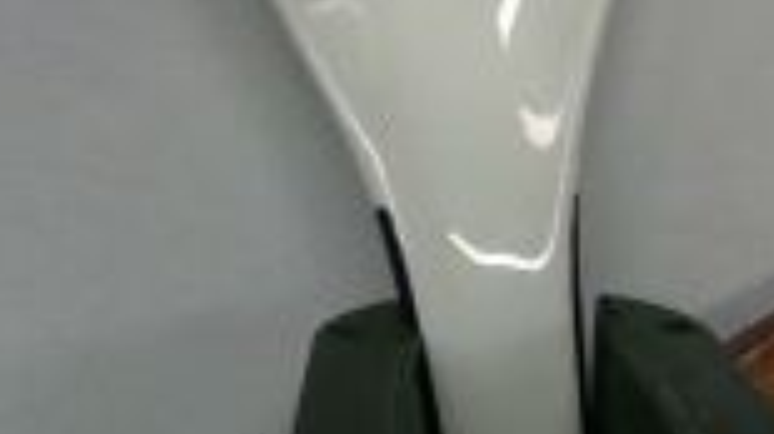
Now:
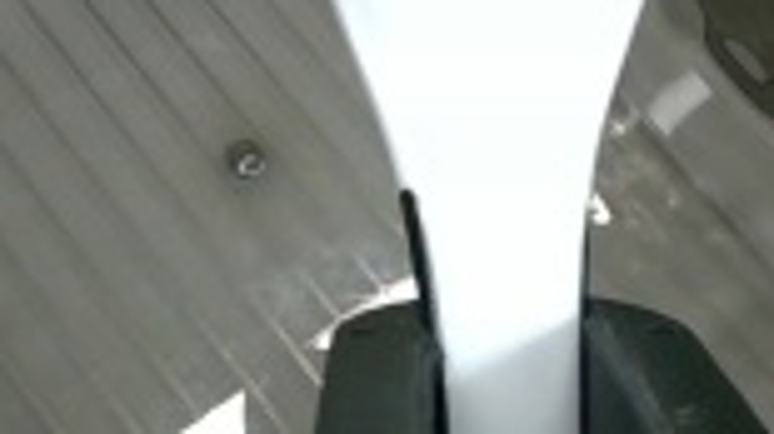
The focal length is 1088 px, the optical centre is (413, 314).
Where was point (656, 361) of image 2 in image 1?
on the gripper
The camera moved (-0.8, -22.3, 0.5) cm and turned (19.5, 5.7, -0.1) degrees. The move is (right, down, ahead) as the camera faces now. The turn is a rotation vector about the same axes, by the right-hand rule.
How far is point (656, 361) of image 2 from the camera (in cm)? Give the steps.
In image 1: it moves with the camera, so can't triangulate
Depth by eye ≈ 8.5 cm
